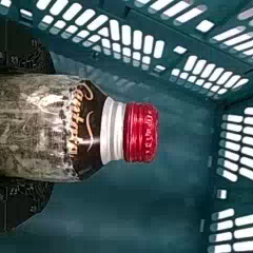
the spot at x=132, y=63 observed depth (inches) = 12
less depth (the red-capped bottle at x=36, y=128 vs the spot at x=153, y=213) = red-capped bottle at x=36, y=128
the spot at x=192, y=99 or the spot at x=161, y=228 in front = spot at x=161, y=228
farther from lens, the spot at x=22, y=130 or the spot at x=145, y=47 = spot at x=145, y=47
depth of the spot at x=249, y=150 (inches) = 11
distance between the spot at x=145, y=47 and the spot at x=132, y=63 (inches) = 2
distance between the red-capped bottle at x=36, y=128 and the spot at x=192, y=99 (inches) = 11
